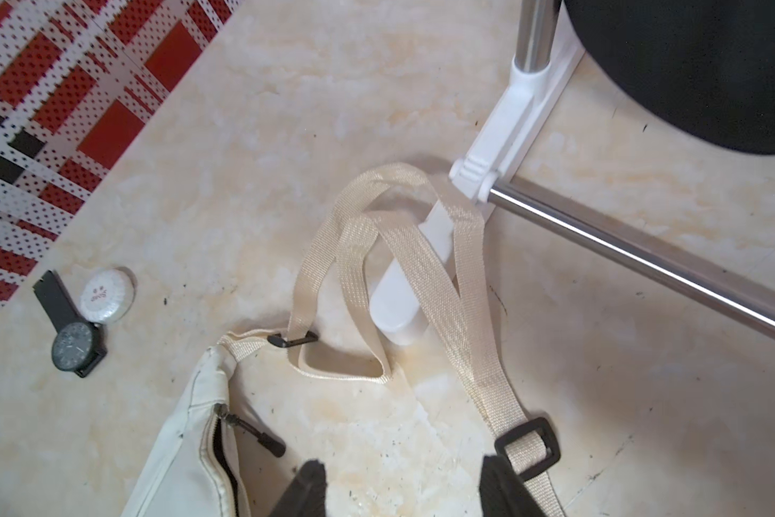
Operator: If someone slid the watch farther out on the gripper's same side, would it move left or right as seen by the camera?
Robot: left
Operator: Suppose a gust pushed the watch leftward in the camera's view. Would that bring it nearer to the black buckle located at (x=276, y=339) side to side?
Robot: no
